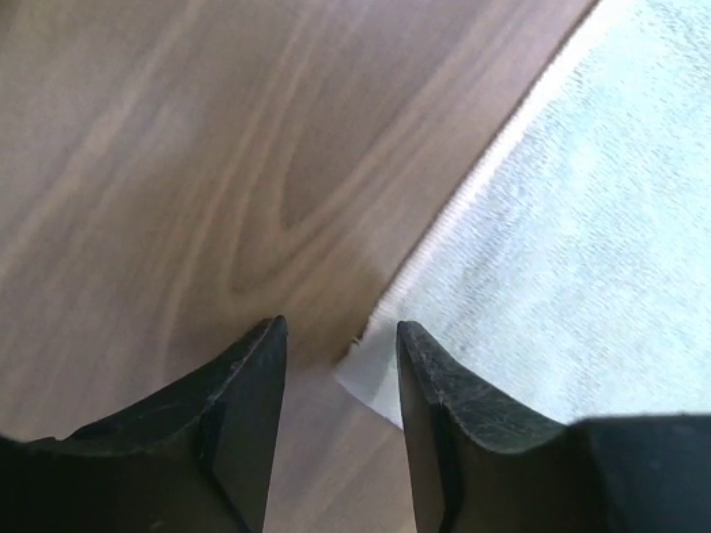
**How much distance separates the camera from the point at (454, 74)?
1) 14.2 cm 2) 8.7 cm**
1

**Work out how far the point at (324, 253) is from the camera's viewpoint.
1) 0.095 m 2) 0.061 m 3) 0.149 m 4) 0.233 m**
3

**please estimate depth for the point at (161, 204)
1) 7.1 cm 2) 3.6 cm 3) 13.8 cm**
3

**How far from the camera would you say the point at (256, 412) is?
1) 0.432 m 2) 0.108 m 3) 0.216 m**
2

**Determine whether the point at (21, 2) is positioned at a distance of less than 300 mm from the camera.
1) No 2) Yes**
2

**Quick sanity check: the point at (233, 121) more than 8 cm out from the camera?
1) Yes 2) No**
1

